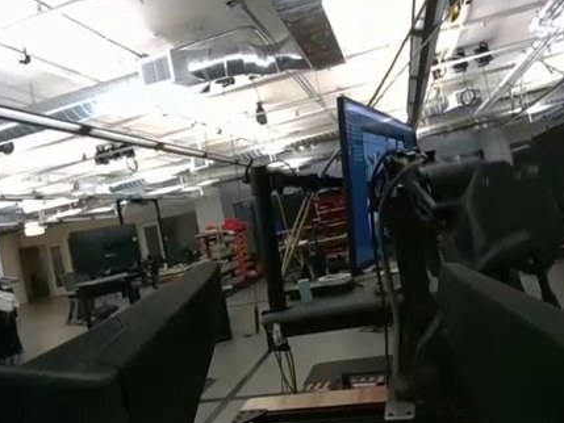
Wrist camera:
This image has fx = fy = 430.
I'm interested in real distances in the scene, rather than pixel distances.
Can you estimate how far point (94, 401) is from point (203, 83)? 3982 mm
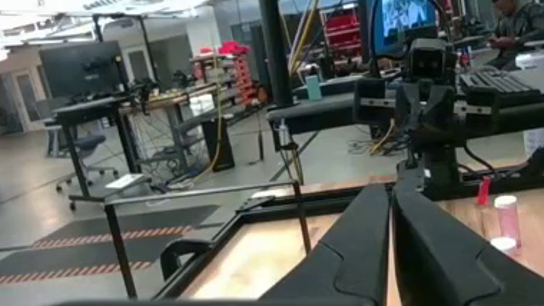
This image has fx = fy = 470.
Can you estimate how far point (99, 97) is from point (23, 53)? 1535 mm
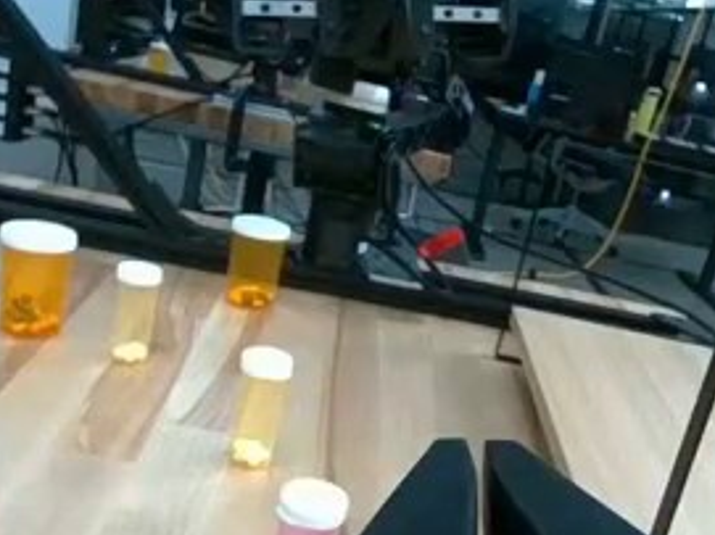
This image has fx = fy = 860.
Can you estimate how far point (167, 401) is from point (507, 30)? 330 mm
